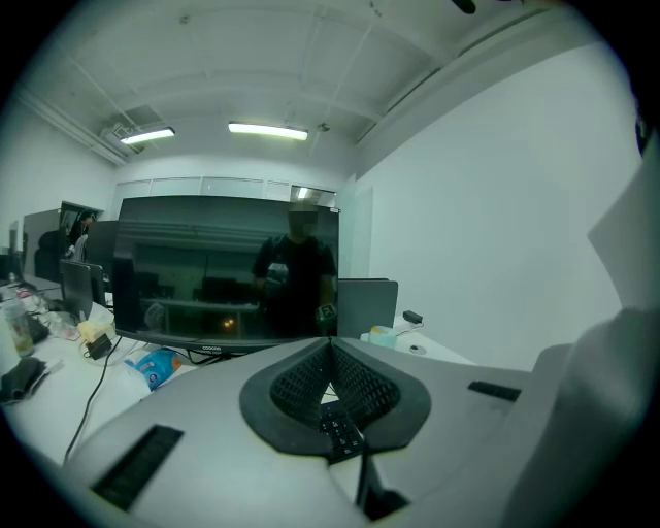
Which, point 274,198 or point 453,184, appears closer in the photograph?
point 453,184

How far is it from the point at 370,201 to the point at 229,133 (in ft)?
11.257

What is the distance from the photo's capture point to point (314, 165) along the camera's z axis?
3.236 m

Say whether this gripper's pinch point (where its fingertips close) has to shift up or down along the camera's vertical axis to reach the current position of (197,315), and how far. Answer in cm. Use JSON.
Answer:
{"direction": "down", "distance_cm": 8.2}

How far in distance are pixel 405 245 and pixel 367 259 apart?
811 mm

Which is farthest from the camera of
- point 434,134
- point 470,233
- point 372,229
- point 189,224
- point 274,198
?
point 274,198

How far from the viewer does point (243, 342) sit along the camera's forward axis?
0.357 m

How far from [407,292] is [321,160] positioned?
132.87 inches

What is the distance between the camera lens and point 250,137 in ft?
8.735

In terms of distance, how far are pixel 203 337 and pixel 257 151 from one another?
3819 mm

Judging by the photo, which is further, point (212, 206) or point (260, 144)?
point (260, 144)

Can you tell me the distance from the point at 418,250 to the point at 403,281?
1.371ft

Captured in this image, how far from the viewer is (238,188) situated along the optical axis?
2.773 meters

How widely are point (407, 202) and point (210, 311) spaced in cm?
213.5

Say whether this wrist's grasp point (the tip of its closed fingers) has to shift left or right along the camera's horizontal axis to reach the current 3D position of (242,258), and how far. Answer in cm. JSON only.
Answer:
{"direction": "left", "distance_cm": 22.4}

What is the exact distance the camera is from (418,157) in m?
1.586

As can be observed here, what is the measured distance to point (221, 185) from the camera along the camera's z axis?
263.7 centimetres

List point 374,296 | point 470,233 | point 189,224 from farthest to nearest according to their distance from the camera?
point 470,233
point 374,296
point 189,224

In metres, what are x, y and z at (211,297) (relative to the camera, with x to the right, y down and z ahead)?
(-0.299, 0.087, 0.334)

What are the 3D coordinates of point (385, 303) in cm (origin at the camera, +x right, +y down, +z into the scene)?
(20.9, 15.5, 56.4)

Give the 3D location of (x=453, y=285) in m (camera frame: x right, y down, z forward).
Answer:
(1.126, 0.202, 1.204)

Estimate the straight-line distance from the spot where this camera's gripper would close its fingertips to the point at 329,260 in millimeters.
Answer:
309

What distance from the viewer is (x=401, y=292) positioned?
71.39 inches

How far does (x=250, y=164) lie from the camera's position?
9.099 feet

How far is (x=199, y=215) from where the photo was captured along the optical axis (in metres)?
0.317

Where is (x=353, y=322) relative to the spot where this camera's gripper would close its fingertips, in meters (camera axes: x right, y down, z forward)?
(0.072, 0.155, 0.414)

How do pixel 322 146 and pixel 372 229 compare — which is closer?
pixel 372 229
